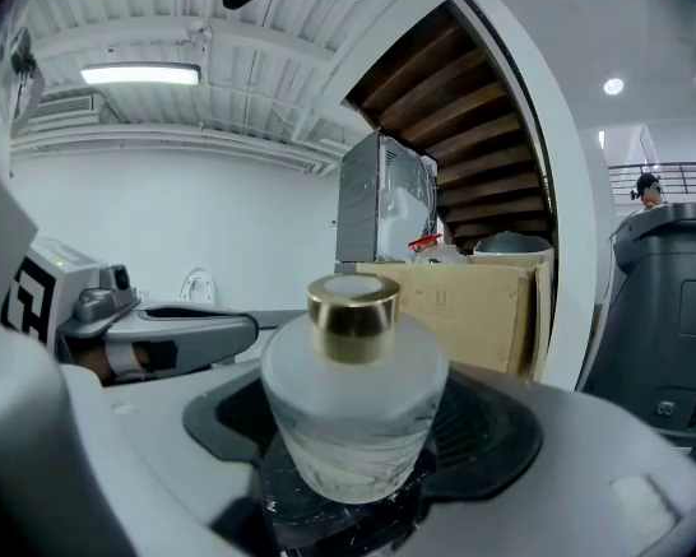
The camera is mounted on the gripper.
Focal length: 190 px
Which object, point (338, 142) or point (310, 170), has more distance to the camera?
Probably point (310, 170).

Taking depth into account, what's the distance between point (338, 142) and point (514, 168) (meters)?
About 1.92 m apart.

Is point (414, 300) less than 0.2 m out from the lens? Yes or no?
No.

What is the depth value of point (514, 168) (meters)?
Looks like 1.18 m.

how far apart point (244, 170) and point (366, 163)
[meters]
Somewhere around 2.02 m.

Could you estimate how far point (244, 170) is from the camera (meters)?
Depth: 2.18 m.

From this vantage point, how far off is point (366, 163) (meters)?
1.07 m, roughly.

